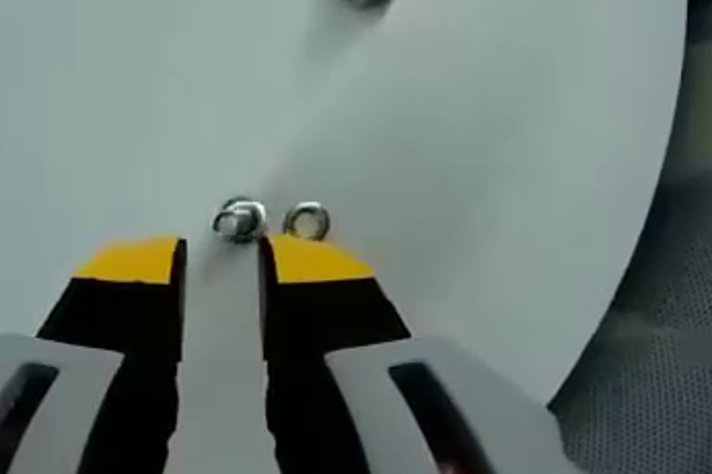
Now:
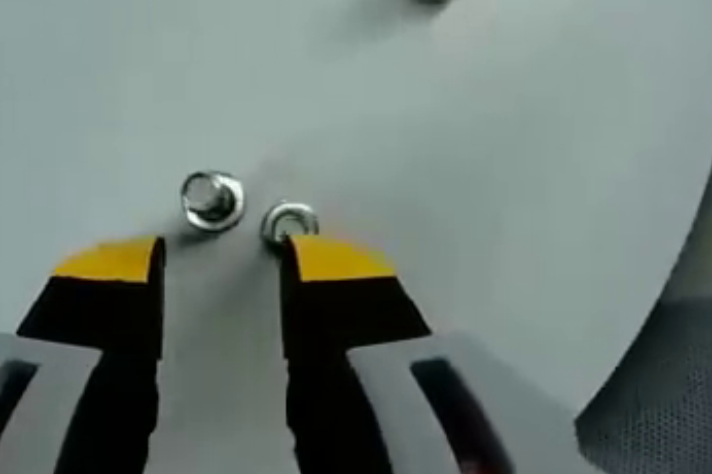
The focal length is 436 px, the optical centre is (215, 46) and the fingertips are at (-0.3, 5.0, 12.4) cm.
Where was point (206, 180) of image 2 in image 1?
[229, 208]
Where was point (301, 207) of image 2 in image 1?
[312, 204]
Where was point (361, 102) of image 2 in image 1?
[335, 108]
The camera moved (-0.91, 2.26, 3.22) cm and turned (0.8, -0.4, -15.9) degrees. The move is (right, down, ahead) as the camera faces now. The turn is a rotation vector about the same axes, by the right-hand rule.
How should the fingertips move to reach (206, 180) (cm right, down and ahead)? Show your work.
In image 1: (229, 208)
Lens distortion: too large to triangulate
Depth by eye ≈ 13.5 cm
Right of the camera ≈ -0.3 cm
Down from the camera ≈ 4.3 cm
From the fingertips = (right, down, depth) - fingertips = (-0.3, 4.3, 13.5) - (-0.3, 5.0, 12.4) = (0.0, -0.7, 1.1) cm
Between the fingers? maybe
